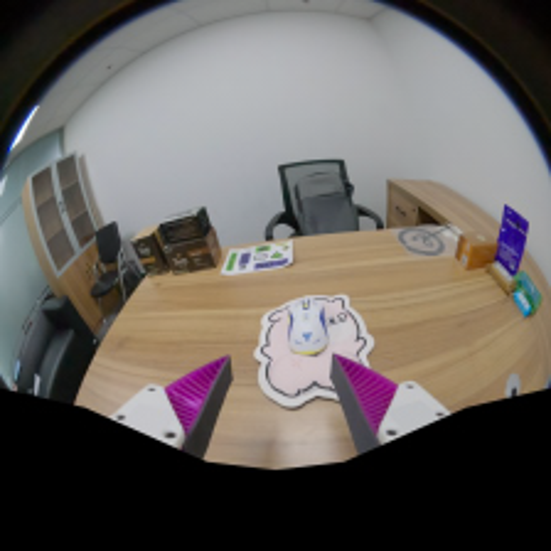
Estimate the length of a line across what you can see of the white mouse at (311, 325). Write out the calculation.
Physical size: about 5.6 cm
Opposite edges: (291, 325), (325, 325)
Apparent size = 325 - 291 = 34 px
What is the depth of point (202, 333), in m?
0.412
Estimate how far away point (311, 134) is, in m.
1.335
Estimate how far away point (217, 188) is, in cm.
162.9
